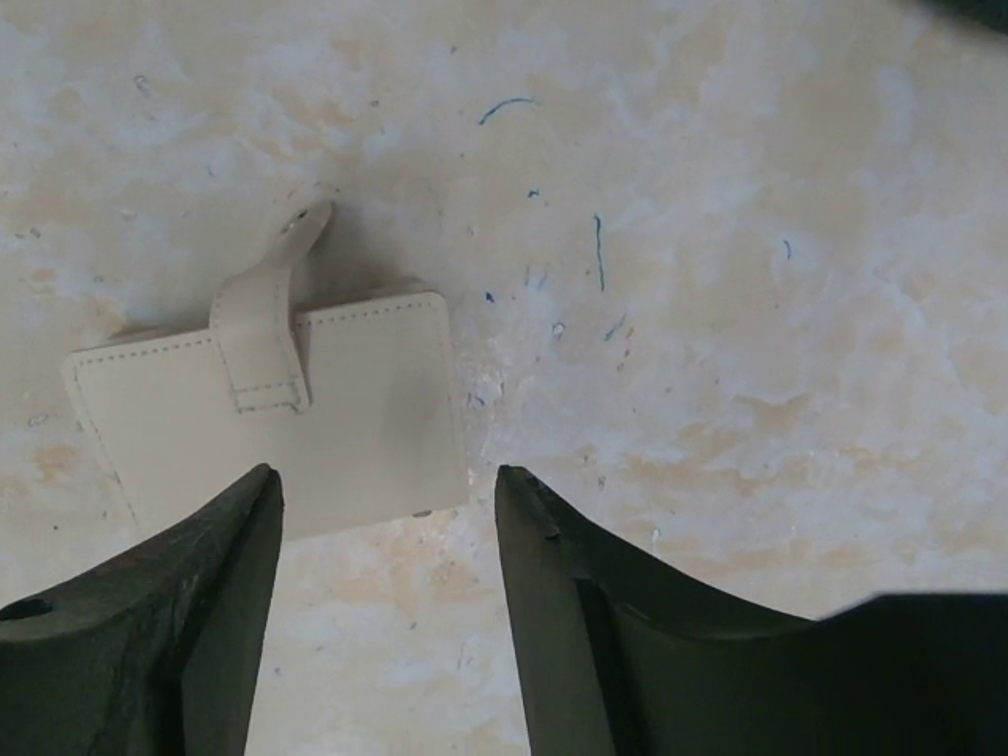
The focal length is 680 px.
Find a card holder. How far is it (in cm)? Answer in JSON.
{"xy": [277, 410], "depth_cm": 19.2}
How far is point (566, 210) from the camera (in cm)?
21.9
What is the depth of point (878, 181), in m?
0.23
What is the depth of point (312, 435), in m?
0.20
